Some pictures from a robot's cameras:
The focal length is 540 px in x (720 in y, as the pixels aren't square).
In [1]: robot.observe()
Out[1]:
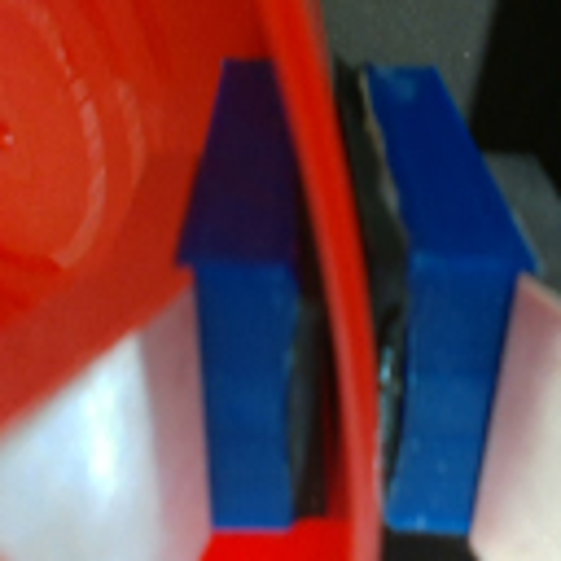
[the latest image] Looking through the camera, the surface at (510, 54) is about 271 mm away.
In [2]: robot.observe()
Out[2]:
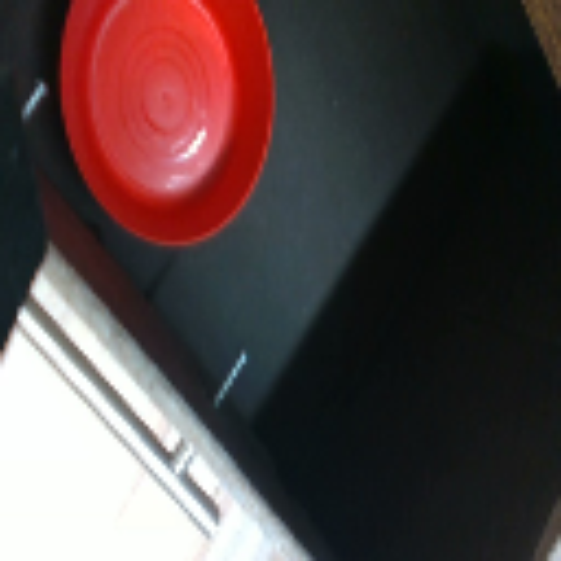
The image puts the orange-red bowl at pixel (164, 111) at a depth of 338 mm.
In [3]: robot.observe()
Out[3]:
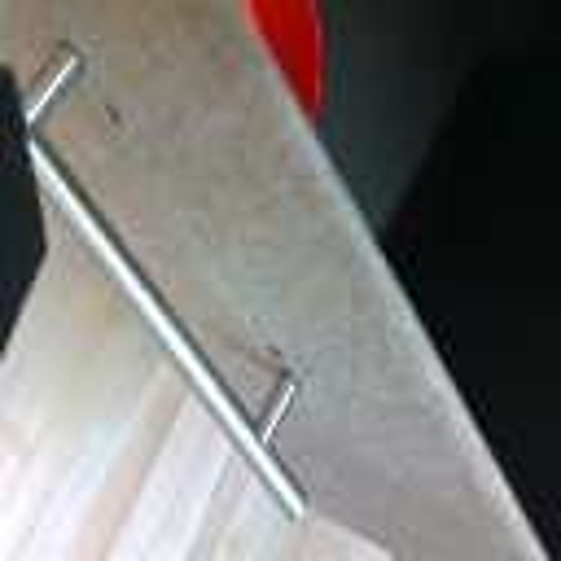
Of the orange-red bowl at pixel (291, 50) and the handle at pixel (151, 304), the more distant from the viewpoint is the orange-red bowl.
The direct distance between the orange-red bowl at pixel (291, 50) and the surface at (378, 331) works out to 204 mm.
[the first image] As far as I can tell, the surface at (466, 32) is 265 mm from the camera.
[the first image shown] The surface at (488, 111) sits 279 mm from the camera.
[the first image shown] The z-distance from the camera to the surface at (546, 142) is 281 mm.
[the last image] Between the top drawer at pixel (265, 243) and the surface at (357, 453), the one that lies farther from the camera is the surface at (357, 453).
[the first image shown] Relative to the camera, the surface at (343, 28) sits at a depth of 263 mm.
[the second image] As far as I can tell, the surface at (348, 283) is 400 mm from the camera.
